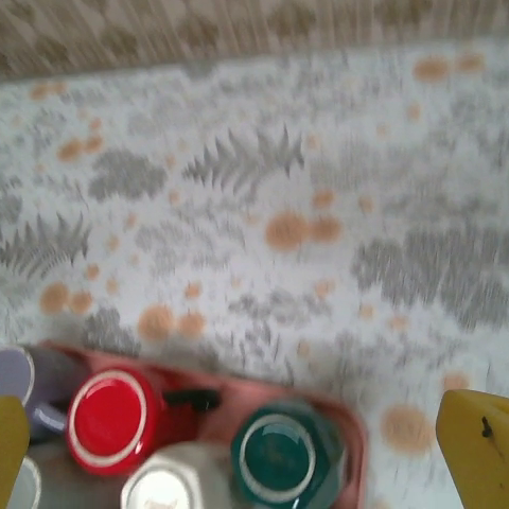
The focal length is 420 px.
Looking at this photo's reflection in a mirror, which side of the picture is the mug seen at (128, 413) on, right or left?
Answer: right
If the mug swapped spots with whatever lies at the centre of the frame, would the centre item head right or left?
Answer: left
